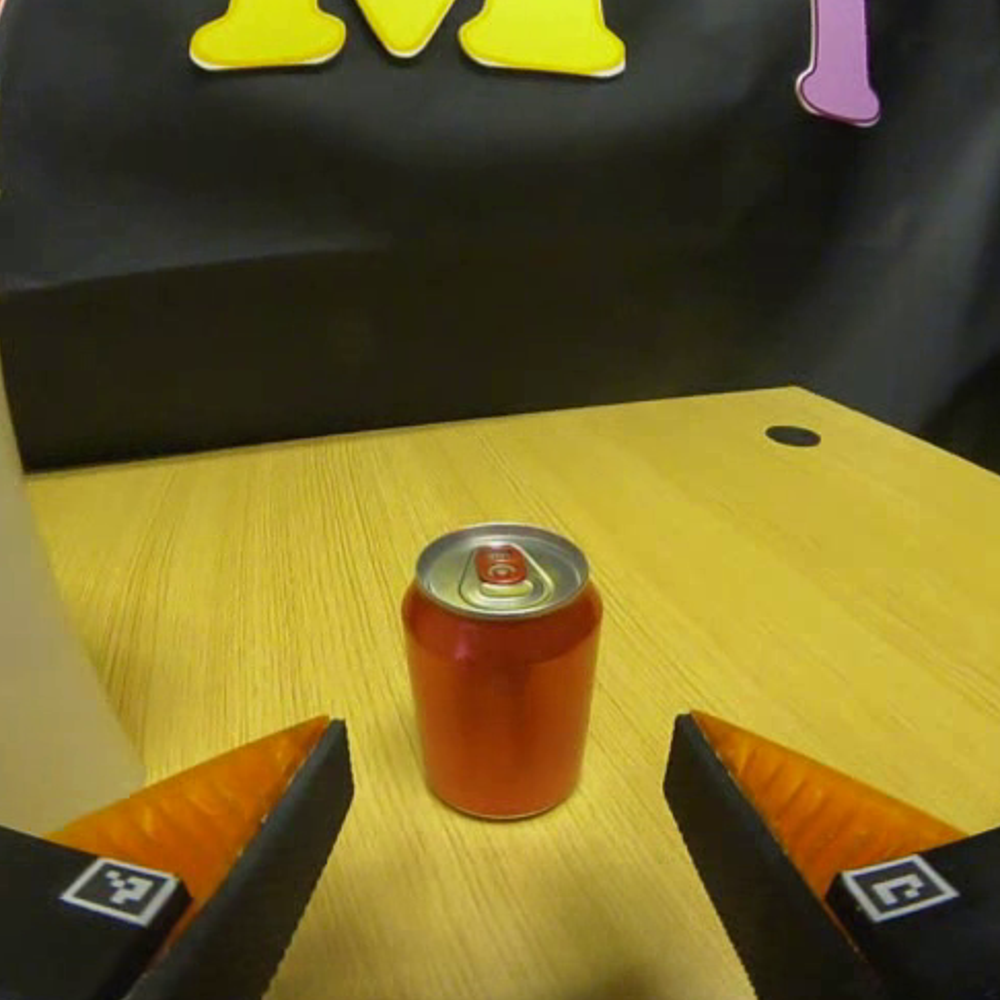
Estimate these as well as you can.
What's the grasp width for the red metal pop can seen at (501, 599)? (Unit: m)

roughly 0.054 m

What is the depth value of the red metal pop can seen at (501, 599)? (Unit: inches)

roughly 6.9 in

